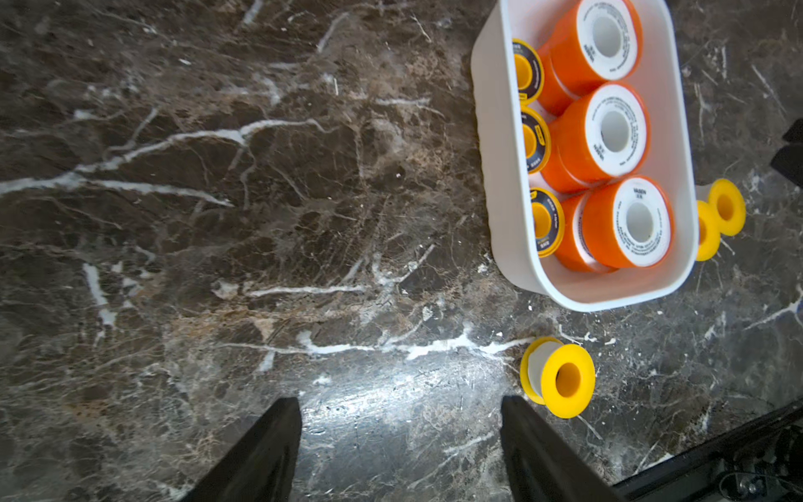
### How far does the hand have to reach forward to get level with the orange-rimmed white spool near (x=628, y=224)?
16.3 centimeters.

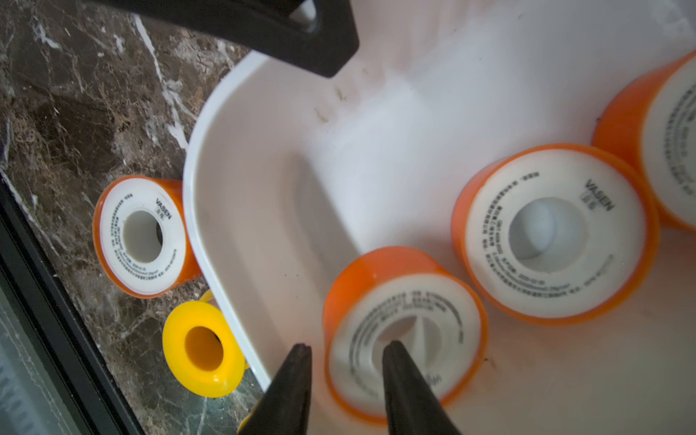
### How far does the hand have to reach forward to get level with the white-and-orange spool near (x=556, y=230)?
4.2 centimeters.

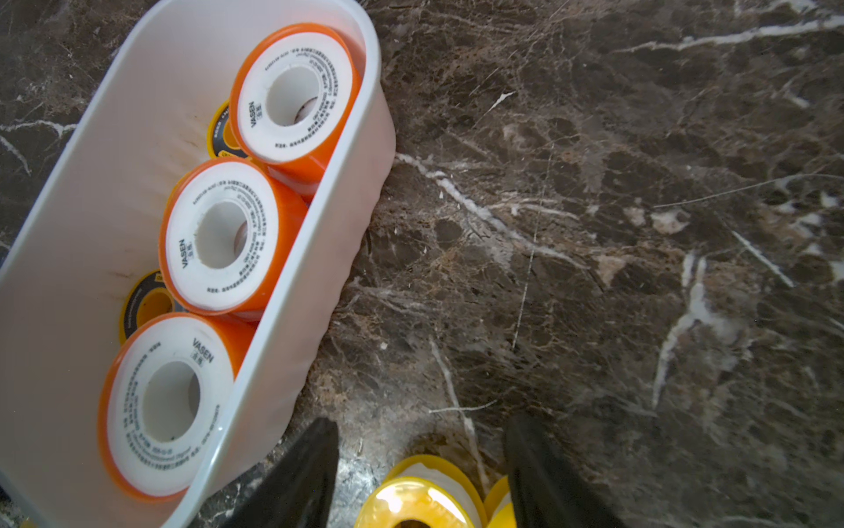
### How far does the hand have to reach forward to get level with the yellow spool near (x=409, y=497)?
0.9 centimeters.

